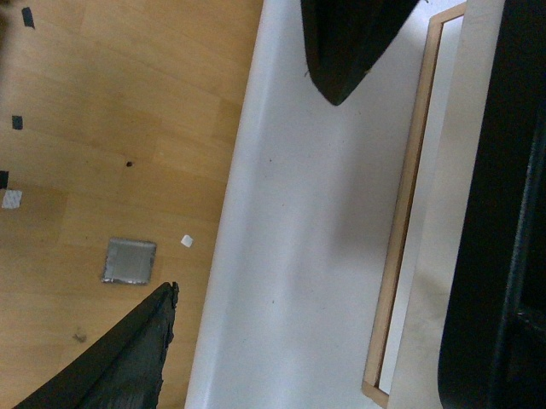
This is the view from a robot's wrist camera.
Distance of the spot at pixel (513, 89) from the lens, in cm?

8.6cm

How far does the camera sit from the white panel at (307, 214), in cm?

26.0cm

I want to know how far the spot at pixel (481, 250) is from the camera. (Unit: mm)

87mm

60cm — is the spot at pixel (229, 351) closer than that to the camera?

Yes

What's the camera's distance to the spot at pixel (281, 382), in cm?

25.5cm

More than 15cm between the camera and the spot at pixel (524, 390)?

No

